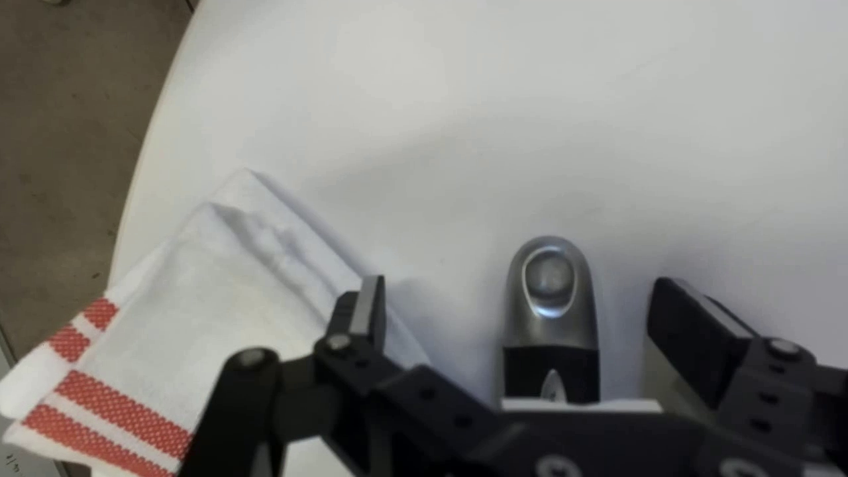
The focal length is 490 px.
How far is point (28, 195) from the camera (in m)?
1.21
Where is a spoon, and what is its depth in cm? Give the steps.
Pixel: (552, 318)
Edges: (505, 319), (595, 319)
Apparent size = 595 − 505 = 90 px
Physical size ≈ 2.8 cm
Distance from the camera = focal length × physical size ÷ apparent size = 490 × 2.8 ÷ 90 = 15.2 cm
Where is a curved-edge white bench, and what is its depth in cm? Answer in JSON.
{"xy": [530, 133], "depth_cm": 16.8}
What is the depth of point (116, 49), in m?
1.09
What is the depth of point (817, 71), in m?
0.15
